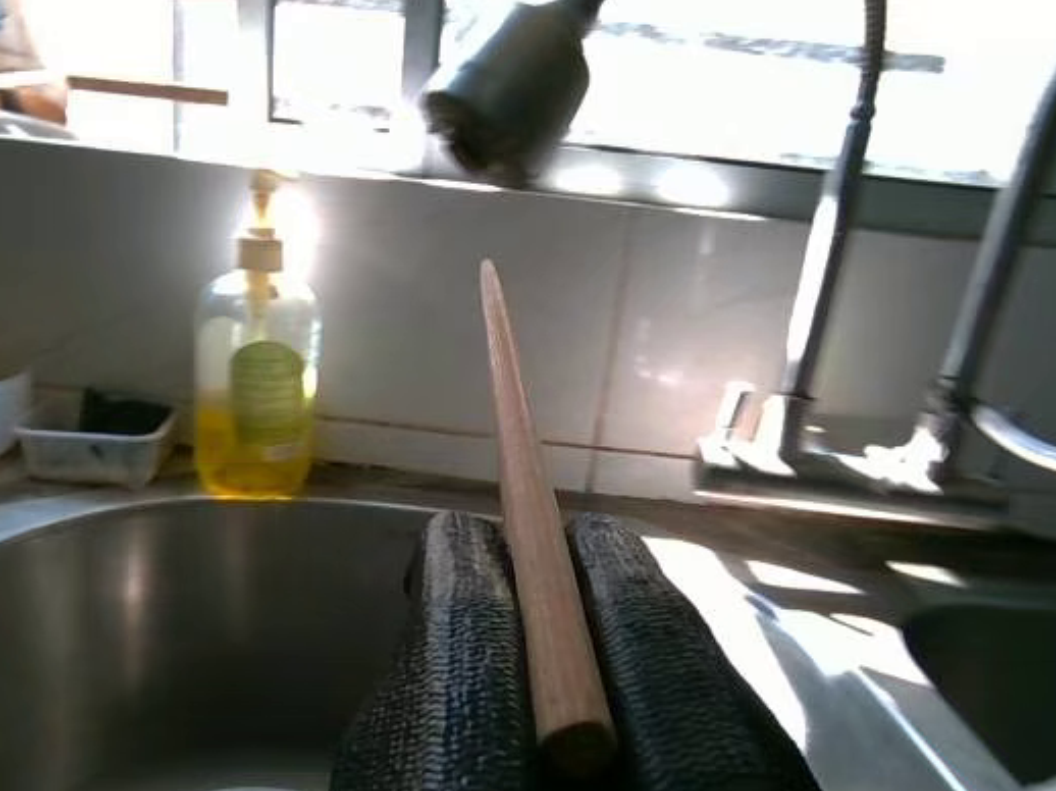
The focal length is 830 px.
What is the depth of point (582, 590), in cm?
8.1
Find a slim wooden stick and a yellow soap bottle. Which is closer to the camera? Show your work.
Slim wooden stick: at (573, 724), depth ~ 6.2 cm
Yellow soap bottle: at (257, 314), depth ~ 47.0 cm
Comparison: 6.2 < 47.0
Closer: slim wooden stick
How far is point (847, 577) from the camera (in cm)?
47.2
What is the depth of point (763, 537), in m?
0.514
